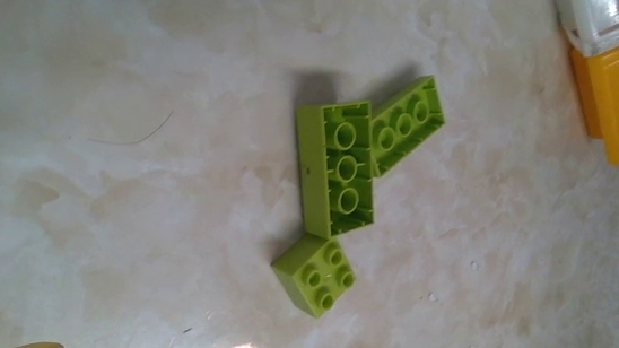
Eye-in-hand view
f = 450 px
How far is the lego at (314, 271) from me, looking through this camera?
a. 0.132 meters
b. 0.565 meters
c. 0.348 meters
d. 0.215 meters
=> d
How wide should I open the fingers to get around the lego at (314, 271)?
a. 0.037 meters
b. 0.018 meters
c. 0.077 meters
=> a
